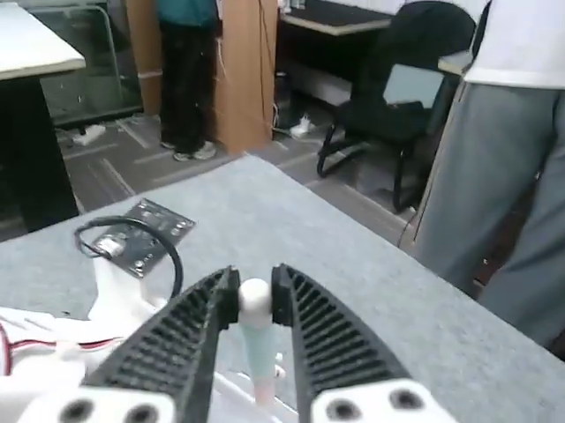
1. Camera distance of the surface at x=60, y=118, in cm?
199.5 cm
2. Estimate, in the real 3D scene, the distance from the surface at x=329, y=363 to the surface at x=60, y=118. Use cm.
224.6 cm
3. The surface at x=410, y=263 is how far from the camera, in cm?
57.2 cm
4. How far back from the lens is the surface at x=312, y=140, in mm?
2072 mm
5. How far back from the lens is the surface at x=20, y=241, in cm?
56.8 cm
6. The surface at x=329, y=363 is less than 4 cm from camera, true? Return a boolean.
False
